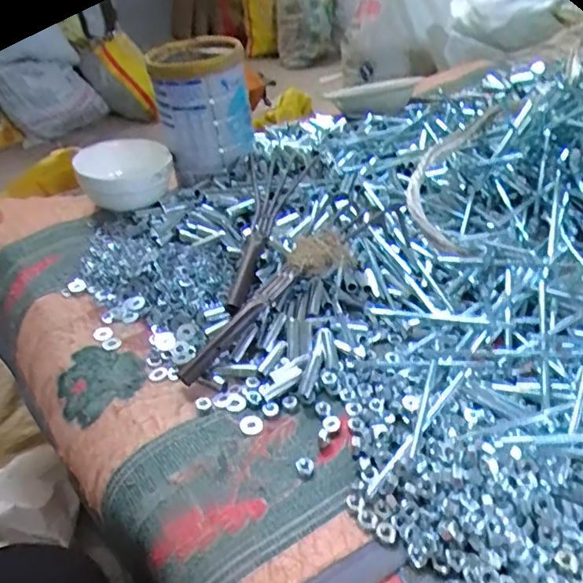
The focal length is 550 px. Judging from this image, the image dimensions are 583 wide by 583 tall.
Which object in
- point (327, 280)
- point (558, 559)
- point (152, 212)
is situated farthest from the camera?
point (152, 212)

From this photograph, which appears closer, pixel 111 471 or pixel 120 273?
pixel 111 471

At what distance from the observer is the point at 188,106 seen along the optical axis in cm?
72.2

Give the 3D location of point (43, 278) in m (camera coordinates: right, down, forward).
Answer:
(-0.280, -0.015, 0.626)

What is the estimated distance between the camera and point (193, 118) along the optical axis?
734 millimetres

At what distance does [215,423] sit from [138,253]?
0.279 meters

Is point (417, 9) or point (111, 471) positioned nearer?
point (111, 471)

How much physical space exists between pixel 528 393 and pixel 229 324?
0.273 meters

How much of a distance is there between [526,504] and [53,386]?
0.429 m

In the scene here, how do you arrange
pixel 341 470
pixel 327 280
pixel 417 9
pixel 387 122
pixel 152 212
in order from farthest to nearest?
pixel 417 9, pixel 387 122, pixel 152 212, pixel 327 280, pixel 341 470

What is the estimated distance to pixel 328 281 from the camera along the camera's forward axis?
0.587m

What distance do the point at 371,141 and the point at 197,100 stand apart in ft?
0.841

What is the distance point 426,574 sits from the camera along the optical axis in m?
0.370

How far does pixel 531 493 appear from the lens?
0.394 m

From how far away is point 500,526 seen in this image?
37.8 centimetres

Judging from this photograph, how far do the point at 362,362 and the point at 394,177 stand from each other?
1.098ft

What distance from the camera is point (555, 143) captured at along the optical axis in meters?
0.686

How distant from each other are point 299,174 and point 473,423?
16.11 inches

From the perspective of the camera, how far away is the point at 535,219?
0.653 m

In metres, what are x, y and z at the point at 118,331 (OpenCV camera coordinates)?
(-0.180, 0.041, 0.574)

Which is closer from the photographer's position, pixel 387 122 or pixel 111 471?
pixel 111 471

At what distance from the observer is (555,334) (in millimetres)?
528

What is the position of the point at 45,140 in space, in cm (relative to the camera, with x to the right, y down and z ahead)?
(-93.3, -57.4, 210.6)
